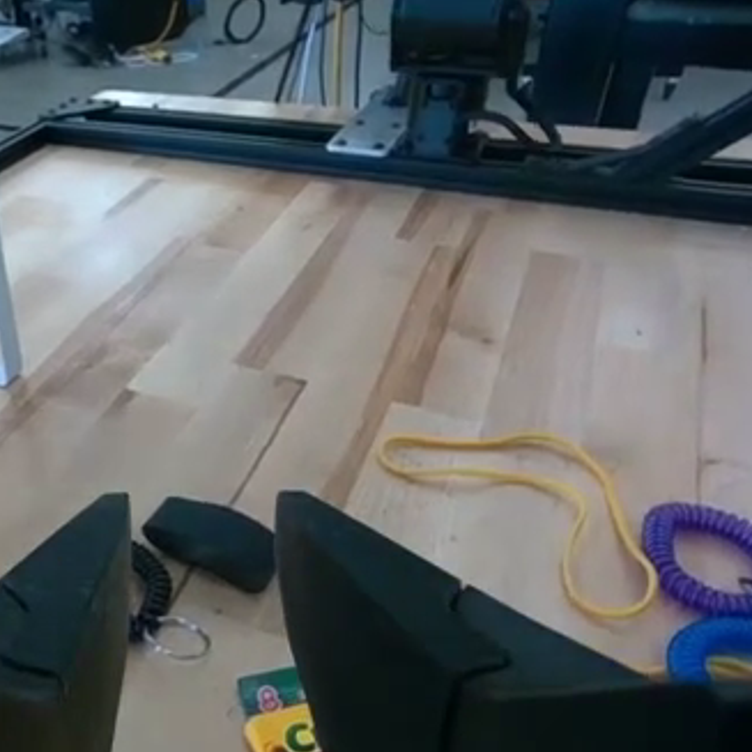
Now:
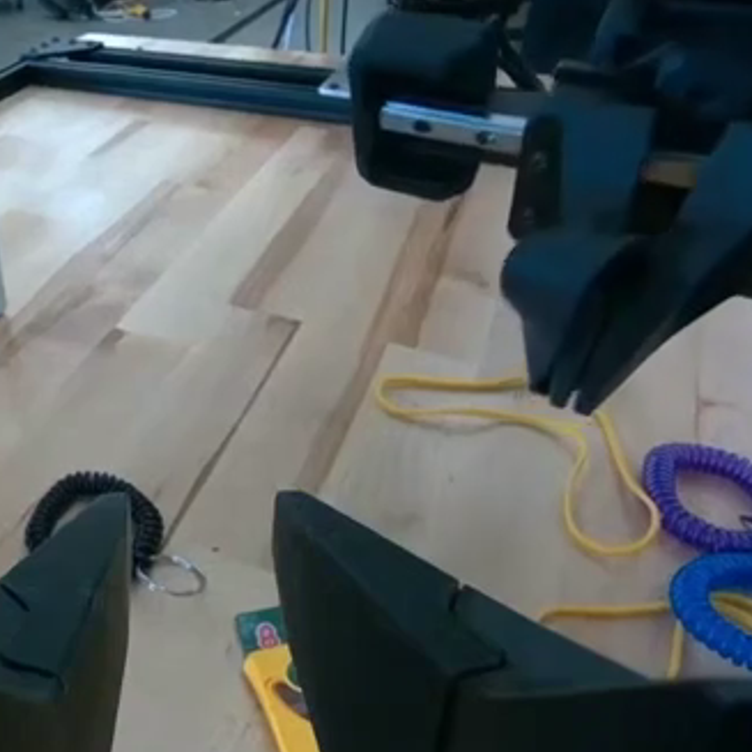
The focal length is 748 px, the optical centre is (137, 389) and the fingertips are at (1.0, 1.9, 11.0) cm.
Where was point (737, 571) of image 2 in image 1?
[734, 635]
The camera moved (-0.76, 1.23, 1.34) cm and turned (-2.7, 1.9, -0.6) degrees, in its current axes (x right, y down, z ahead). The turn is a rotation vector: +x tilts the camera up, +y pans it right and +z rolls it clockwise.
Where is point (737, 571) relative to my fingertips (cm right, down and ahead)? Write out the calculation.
Match in image 1: (734, 635)
Lens distortion: small
With the camera's turn undone = (734, 635) rotated by (2.7, -1.9, 0.6) degrees = (684, 597)
Parallax in x = 684 - 737 = -53 px
Pixels from centre = 684 - 137 = 547 px
Depth = (focal length · move right - pixels from centre · move ahead) / parallax = (748 · (-0.76) - 547 · 1.34) / (-53) = (-568.48 - 732.98) / (-53) = -1301.46 / (-53) = 24.6 cm
Right of the camera ≈ 20.0 cm
Down from the camera ≈ 6.1 cm
From the fingertips = (right, down, depth) - fingertips = (20.0, 6.1, 24.6) - (1.0, 1.9, 11.0) = (19.0, 4.2, 13.6) cm
Between the fingers? no
